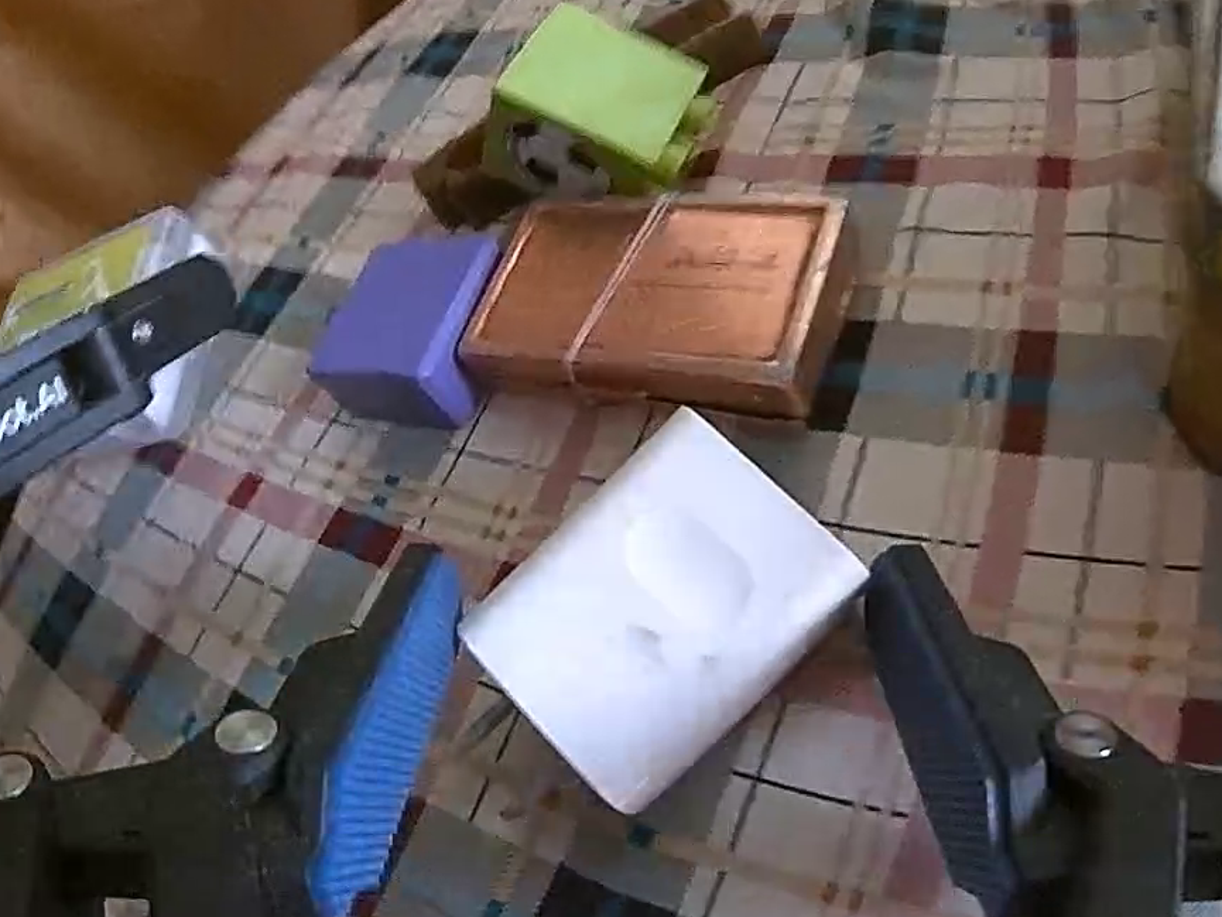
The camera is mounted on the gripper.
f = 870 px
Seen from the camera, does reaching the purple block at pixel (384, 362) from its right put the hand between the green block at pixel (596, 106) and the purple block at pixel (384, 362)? yes
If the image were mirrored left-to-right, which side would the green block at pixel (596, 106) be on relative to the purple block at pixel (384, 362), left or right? left
